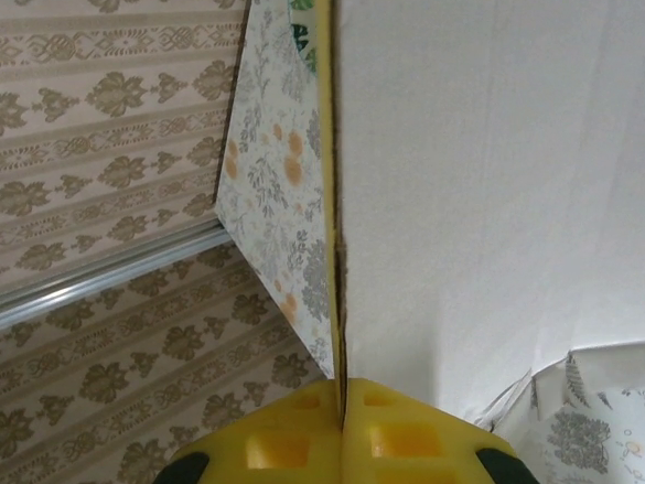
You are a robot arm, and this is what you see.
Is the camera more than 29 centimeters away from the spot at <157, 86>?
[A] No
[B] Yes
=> B
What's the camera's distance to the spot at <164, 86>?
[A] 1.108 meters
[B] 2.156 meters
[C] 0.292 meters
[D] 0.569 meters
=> D
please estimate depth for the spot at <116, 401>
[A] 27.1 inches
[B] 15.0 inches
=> A
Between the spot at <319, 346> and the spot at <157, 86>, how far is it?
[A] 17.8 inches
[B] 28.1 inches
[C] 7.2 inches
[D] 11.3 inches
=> A
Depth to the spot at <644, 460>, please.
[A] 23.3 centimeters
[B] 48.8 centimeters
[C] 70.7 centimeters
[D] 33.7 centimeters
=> D
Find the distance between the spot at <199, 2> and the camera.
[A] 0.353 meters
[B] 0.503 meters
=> B
